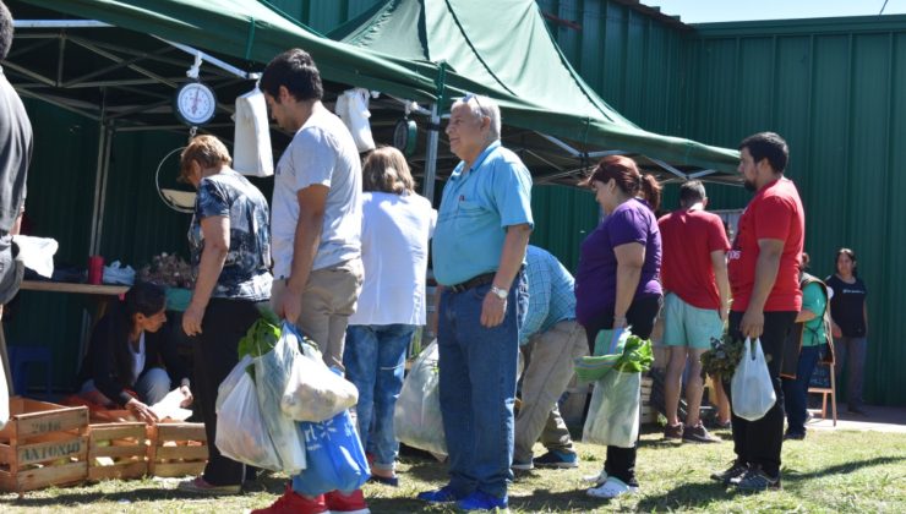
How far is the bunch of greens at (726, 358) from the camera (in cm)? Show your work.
Edges: (730, 335), (712, 378)
Physical span ≈ 22.3 cm
Span in pixels = √((730 − 712)² + (378 − 335)²) = 47 px
Focal length ≈ 1120 px
Depth = focal length × physical span ÷ span in pixels = 1120 × 22.3 ÷ 47 = 531.4 cm
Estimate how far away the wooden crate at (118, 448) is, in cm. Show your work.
Edges: (87, 451), (148, 451)
Physical span ≈ 28.2 cm
Span in pixels = 148 − 87 = 61 px
Depth = focal length × physical span ÷ span in pixels = 1120 × 28.2 ÷ 61 = 517.8 cm
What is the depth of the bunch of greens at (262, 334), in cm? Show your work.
Edges: (273, 316), (239, 357)
Physical span ≈ 18.9 cm
Span in pixels = √((273 − 239)² + (357 − 316)²) = 53 px
Depth = focal length × physical span ÷ span in pixels = 1120 × 18.9 ÷ 53 = 399.4 cm
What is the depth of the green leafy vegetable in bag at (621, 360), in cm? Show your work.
Edges: (575, 365), (652, 351)
Physical span ≈ 35.0 cm
Span in pixels = √((652 − 575)² + (365 − 351)²) = 78 px
Depth = focal length × physical span ÷ span in pixels = 1120 × 35.0 ÷ 78 = 502.6 cm
